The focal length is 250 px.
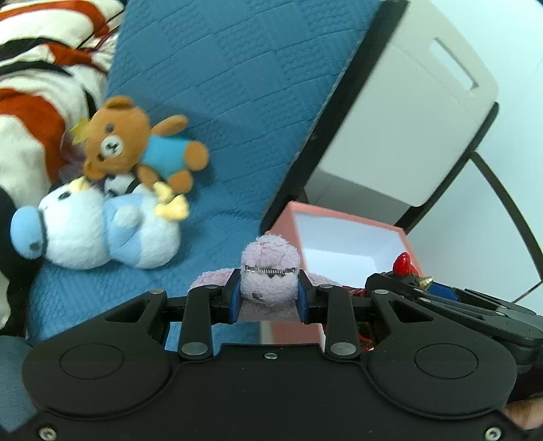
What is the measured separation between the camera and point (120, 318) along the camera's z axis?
2.82 inches

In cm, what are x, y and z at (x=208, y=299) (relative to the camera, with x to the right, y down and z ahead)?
(-2.3, 3.2, 9.0)

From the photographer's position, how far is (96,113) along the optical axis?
0.999 ft

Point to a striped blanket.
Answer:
(31, 111)

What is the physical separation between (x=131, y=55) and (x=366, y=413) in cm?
44.0

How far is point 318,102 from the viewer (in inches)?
14.19

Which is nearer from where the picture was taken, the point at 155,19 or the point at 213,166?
the point at 155,19

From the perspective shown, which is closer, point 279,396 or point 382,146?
point 279,396

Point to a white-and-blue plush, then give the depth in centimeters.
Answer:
(97, 230), 27.1 centimeters

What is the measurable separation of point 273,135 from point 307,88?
0.321 feet

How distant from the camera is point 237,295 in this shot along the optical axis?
10.6 centimetres

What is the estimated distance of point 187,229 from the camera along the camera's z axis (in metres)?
0.441

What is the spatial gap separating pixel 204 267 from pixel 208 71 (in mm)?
311

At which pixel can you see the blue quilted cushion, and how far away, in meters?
[217,68], 0.315 meters

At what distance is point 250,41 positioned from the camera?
28.6 centimetres

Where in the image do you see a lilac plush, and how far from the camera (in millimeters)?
(269, 252), 123 millimeters

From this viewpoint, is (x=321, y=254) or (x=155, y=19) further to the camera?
(x=321, y=254)

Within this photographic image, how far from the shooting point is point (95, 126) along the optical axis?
301mm

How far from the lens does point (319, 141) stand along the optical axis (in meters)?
0.386

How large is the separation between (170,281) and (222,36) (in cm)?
37.2

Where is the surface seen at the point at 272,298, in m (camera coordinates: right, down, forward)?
(0.001, 0.040, 0.116)

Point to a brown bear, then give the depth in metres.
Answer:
(135, 149), 0.343 metres
